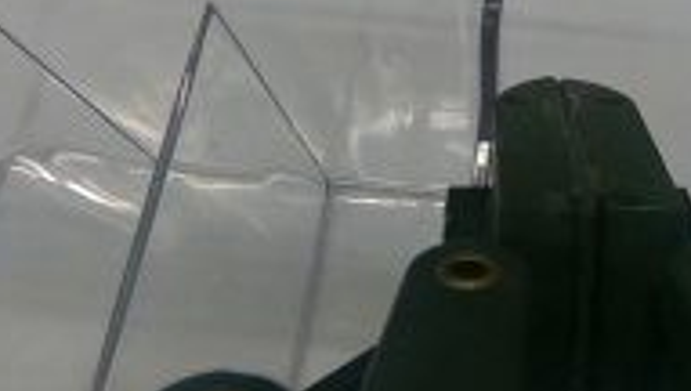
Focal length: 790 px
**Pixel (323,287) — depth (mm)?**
186 mm.

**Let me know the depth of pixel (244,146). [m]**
0.202 m.

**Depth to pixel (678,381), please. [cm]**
7.0 cm.

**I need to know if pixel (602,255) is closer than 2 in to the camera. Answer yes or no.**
No.

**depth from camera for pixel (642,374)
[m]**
0.078 m.

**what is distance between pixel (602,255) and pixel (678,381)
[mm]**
14 mm.

